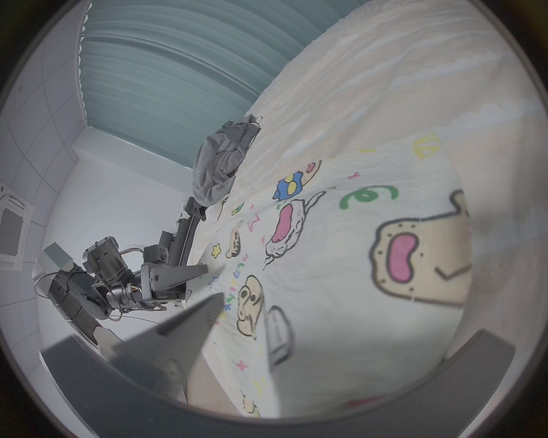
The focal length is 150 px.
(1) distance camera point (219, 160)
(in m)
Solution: 0.479m
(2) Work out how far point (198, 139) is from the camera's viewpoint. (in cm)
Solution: 163.5cm
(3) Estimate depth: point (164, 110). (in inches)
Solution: 47.4in
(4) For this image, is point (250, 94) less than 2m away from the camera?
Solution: yes
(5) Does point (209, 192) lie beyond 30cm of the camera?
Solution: yes
